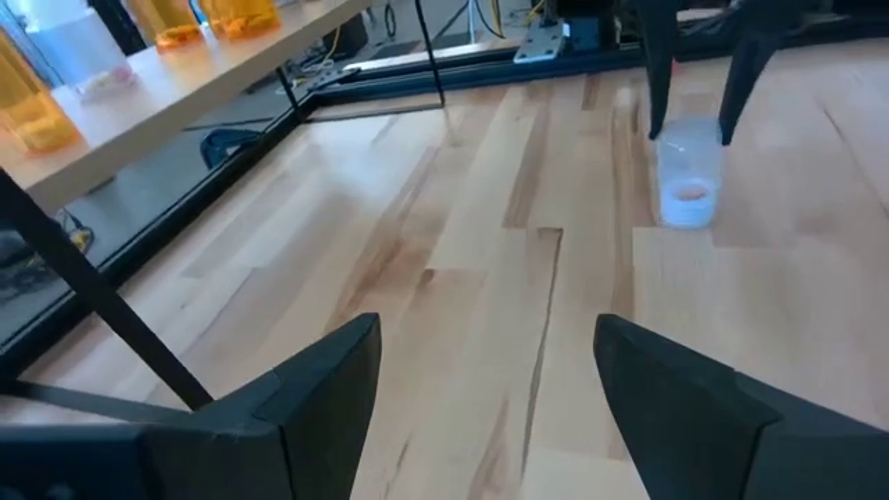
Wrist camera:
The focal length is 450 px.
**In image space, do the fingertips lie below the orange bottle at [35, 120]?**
Yes.

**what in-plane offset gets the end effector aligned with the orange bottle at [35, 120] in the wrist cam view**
Translate 18.2 cm to the left and 4.4 cm up.

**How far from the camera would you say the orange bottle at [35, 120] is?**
Maybe 18.5 cm.

